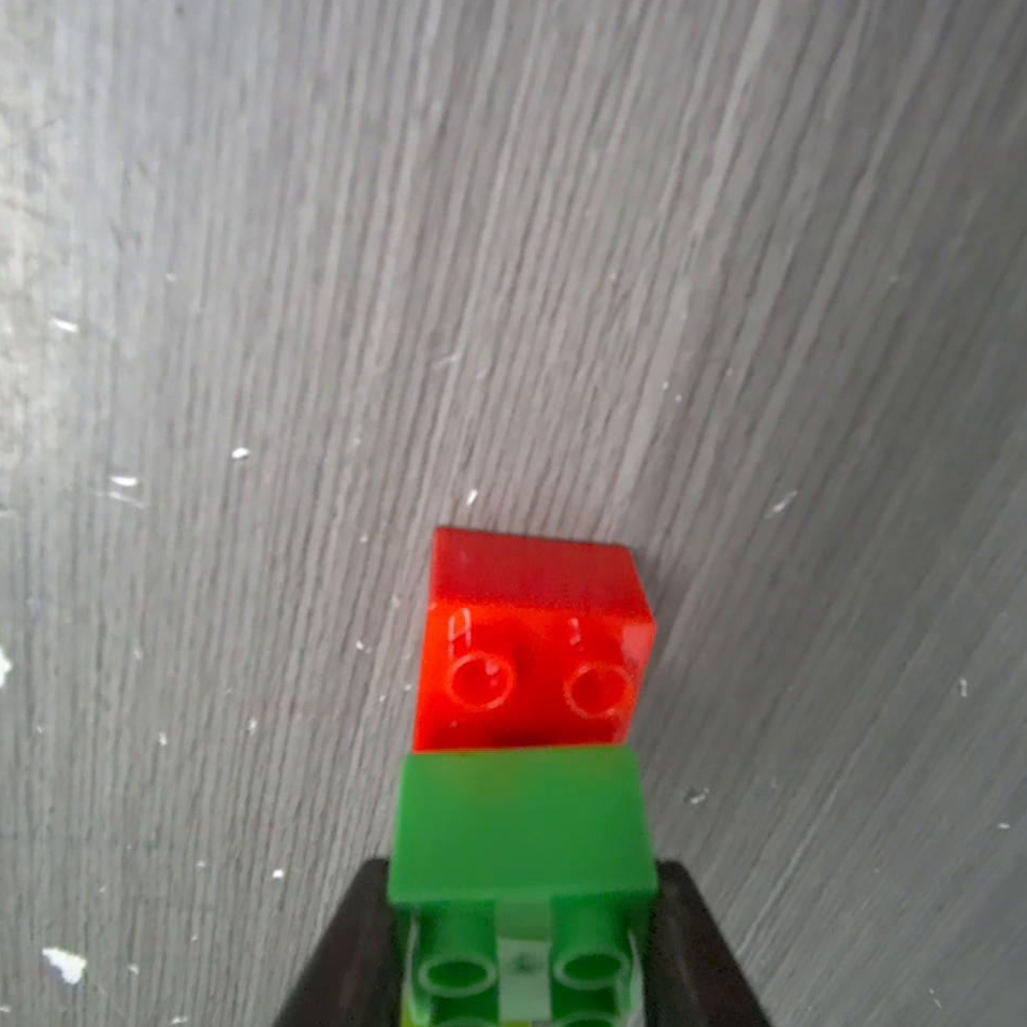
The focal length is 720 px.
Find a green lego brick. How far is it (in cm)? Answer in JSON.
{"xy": [525, 870], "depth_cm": 8.5}
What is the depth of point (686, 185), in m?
0.09
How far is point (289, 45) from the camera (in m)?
0.08
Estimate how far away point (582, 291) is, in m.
0.10
